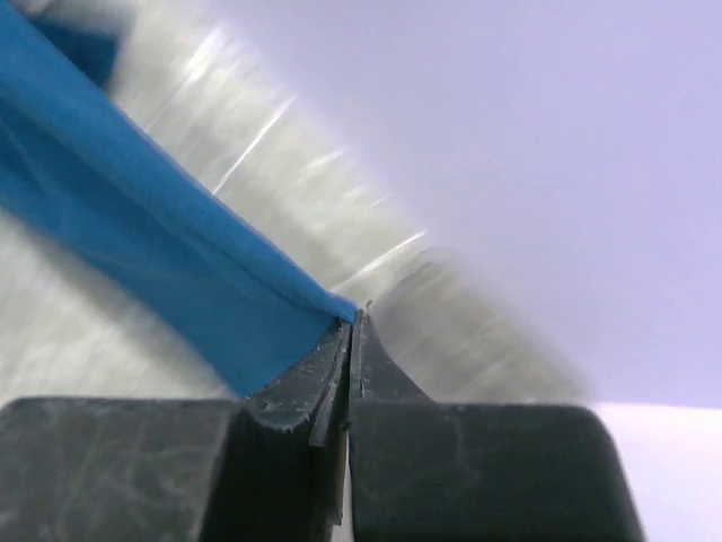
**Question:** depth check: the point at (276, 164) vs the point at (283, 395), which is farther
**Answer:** point at (276, 164)

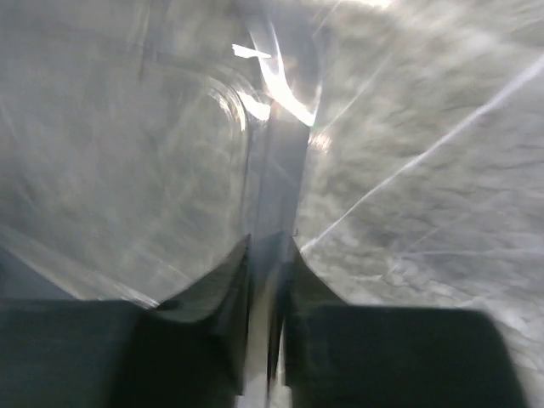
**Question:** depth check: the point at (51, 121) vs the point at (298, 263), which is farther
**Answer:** point at (51, 121)

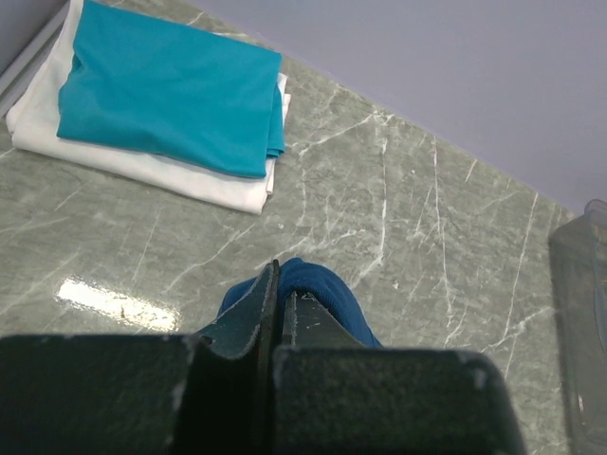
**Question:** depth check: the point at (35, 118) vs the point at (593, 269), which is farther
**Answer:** point at (593, 269)

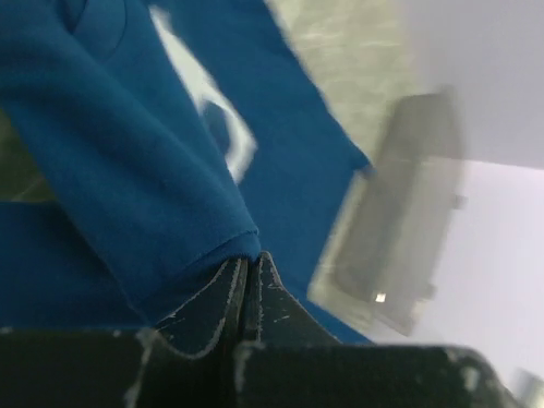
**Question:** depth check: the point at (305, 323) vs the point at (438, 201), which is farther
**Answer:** point at (438, 201)

